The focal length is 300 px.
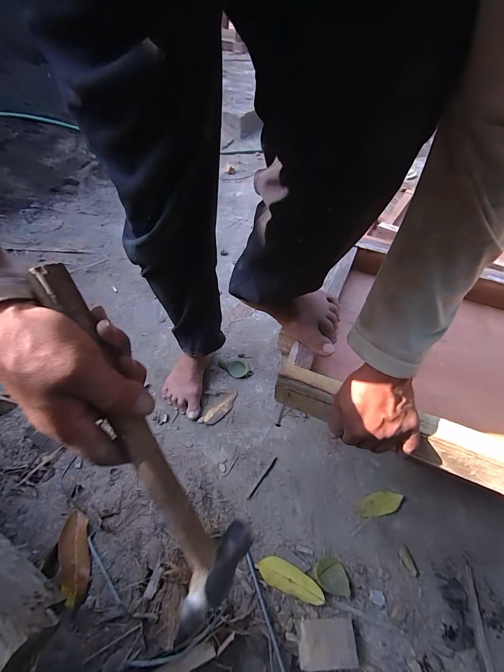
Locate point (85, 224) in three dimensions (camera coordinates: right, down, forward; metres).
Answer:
(-0.726, -0.487, 1.316)

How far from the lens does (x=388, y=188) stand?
0.30 metres

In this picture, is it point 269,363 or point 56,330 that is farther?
point 269,363

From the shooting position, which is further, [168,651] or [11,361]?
[168,651]

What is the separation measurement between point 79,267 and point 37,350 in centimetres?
112.6

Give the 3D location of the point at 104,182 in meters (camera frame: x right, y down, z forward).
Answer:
(-0.724, -0.754, 1.481)

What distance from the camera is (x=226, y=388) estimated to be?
2.758 ft

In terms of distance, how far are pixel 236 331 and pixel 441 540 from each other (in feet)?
2.36

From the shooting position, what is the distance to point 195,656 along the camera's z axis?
0.44m

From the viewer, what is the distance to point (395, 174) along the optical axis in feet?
0.94

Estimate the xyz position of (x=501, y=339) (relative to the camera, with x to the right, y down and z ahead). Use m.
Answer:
(0.468, 0.006, 0.565)

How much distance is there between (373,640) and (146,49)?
3.078 ft

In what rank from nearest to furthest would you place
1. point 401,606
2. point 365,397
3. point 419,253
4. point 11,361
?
point 11,361
point 419,253
point 365,397
point 401,606

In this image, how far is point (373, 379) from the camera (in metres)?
0.37

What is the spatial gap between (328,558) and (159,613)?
33.2cm

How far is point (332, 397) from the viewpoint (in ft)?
1.38

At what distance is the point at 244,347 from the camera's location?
36.80 inches

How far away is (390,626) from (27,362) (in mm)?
742

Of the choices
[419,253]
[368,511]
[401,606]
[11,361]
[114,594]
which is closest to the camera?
[11,361]

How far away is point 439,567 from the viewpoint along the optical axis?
61.0cm

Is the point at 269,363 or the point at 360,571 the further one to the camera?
the point at 269,363

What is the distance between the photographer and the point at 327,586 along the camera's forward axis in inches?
22.42

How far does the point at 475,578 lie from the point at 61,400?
0.83m
